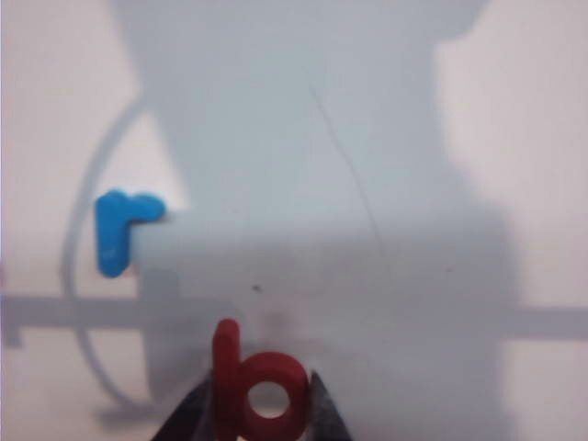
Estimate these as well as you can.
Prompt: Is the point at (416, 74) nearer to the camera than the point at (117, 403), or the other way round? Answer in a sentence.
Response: It looks like the point at (416, 74) is nearer.

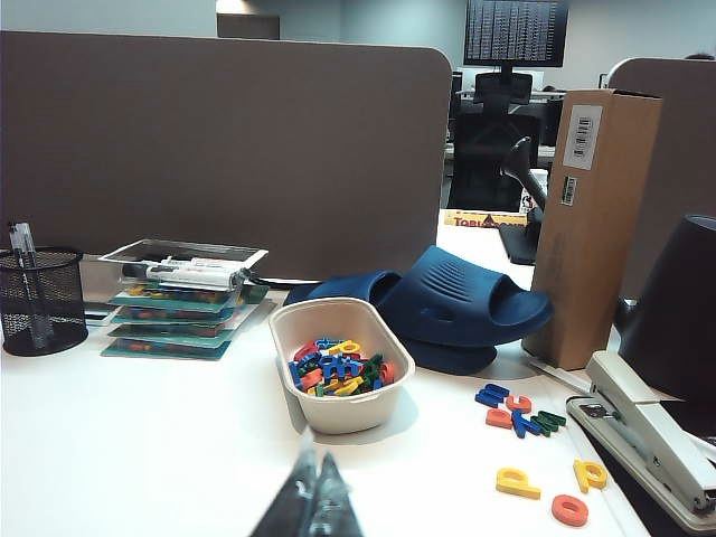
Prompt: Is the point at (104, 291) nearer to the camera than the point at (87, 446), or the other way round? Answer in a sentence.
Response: It looks like the point at (87, 446) is nearer.

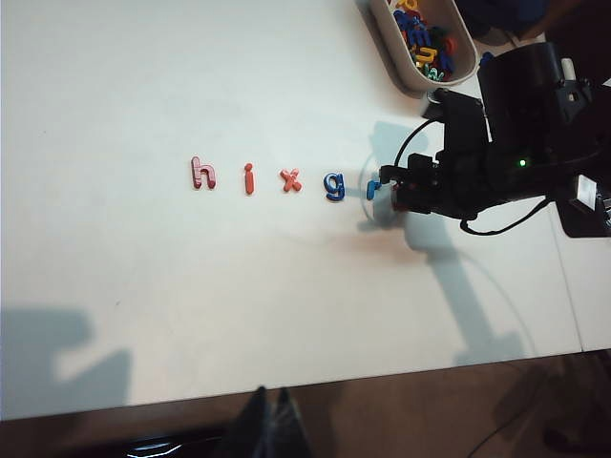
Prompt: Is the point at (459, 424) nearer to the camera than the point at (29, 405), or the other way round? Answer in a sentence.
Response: It looks like the point at (29, 405) is nearer.

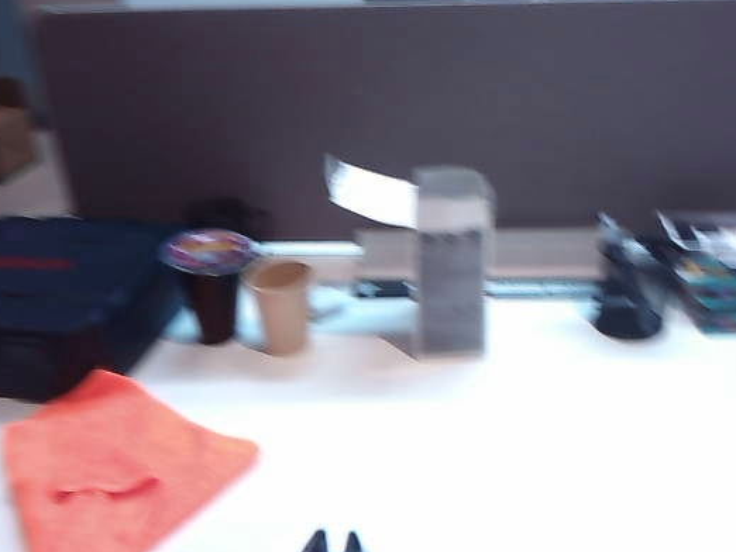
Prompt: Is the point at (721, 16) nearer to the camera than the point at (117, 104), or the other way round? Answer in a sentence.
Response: It looks like the point at (721, 16) is nearer.

